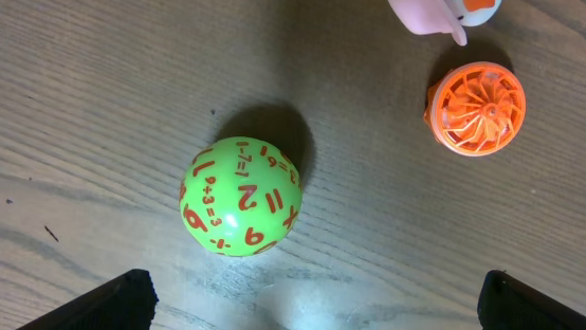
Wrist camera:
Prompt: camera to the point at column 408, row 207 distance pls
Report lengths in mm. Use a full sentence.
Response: Along the camera's viewing axis, the point at column 408, row 207 is 224 mm out.

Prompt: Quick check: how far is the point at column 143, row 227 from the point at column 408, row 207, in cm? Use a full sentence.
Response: The point at column 143, row 227 and the point at column 408, row 207 sit about 18.1 cm from each other.

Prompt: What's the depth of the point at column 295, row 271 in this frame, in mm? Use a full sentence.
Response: The camera is separated from the point at column 295, row 271 by 240 mm.

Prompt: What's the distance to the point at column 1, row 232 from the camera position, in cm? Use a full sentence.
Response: The distance between the lens and the point at column 1, row 232 is 25.0 cm.

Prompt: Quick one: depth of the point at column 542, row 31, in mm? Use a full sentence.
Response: The point at column 542, row 31 has a depth from the camera of 194 mm.

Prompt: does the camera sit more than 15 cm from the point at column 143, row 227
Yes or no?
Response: yes

